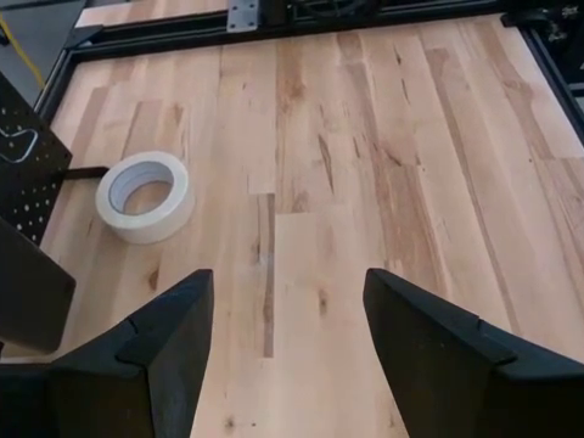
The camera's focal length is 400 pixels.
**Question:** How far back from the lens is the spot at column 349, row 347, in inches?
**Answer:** roughly 14.9 in

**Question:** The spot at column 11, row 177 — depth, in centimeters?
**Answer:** roughly 40.7 cm

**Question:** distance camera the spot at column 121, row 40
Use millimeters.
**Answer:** roughly 673 mm

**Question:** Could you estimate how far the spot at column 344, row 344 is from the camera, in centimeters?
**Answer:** roughly 38.0 cm

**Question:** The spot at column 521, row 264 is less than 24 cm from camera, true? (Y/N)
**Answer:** N

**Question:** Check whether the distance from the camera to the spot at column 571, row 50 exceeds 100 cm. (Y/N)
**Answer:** N

